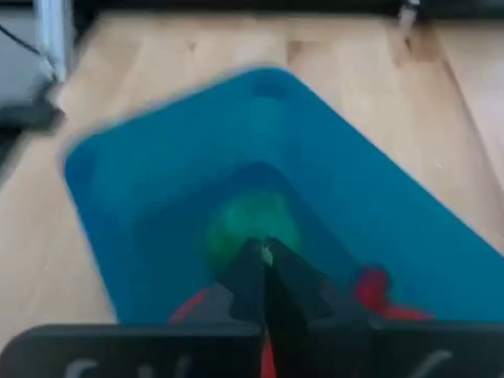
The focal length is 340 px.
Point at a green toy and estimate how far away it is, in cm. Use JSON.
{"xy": [253, 216], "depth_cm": 16.7}
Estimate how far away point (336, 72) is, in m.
0.292
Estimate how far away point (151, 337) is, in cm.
3.4
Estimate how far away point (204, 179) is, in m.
0.224
